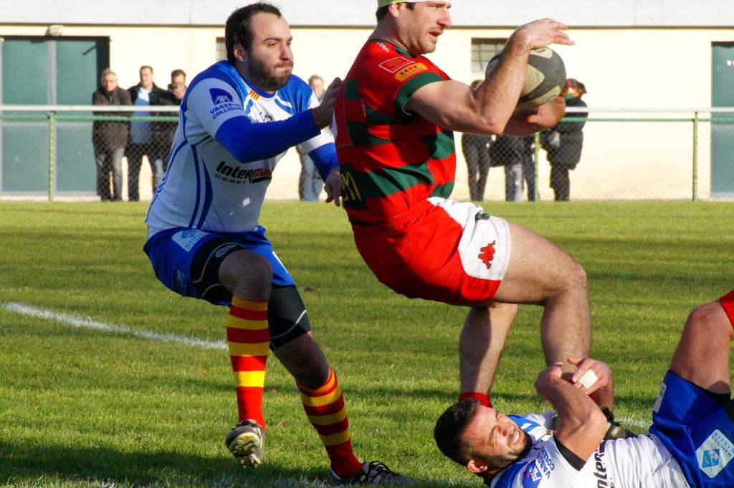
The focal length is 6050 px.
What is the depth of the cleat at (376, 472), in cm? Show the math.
Opposite edges: (330, 479), (411, 479)
Physical span ≈ 23.6 cm
Span in pixels = 411 − 330 = 81 px
Depth = focal length × physical span / span in pixels = 6050 × 23.6 / 81 = 1762.7 cm
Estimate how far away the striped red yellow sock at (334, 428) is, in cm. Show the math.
Opposite edges: (319, 387), (348, 477)
Physical span ≈ 27.3 cm
Span in pixels = √((348 − 319)² + (477 − 387)²) = 95 px
Depth = focal length × physical span / span in pixels = 6050 × 27.3 / 95 = 1738.6 cm
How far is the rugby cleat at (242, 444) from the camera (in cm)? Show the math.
Opposite edges: (245, 420), (245, 468)
Physical span ≈ 13.6 cm
Span in pixels = 468 − 420 = 48 px
Depth = focal length × physical span / span in pixels = 6050 × 13.6 / 48 = 1714.2 cm
